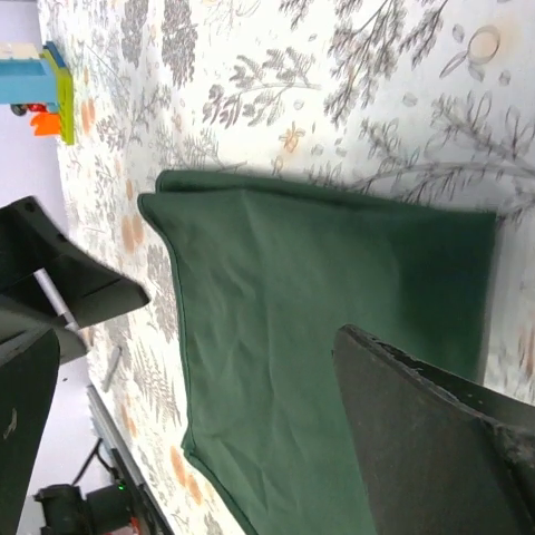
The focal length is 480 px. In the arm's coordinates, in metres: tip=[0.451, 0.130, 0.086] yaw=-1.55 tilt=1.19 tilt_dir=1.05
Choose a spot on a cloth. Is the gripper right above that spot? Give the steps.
Cloth: at (324, 313)
Where the gripper would land: (382, 289)
Gap right in the picture ≈ -0.034 m
Gap up in the picture ≈ -0.024 m
Picture right, in the arm's axes = (cos(yaw), sin(yaw)) = (cos(-1.55), sin(-1.55)) = (0.021, -1.000)
Picture up, in the arm's axes = (-sin(yaw), cos(yaw)) = (1.000, 0.021)
Move = gap right × picture right + gap up × picture up = -0.034 × (0.021, -1.000) + (-0.024) × (1.000, 0.021) = (-0.025, 0.033) m
New position = tip + move = (0.451, 0.130) + (-0.025, 0.033) = (0.426, 0.163) m
Distance to move = √((-0.025)² + 0.033²) = 0.041 m
Lined up (within 0.02 m)? 0.041 ≥ 0.02, so no
